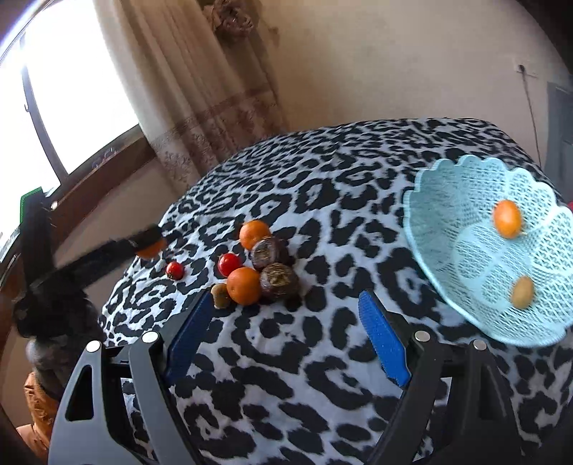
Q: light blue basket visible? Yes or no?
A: Yes.
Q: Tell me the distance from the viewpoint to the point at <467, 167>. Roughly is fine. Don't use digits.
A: Eighteen centimetres.
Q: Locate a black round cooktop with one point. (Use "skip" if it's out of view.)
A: skip
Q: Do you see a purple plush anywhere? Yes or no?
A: No.
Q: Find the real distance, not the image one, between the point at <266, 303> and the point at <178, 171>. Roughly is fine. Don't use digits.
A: Seventy-five centimetres.
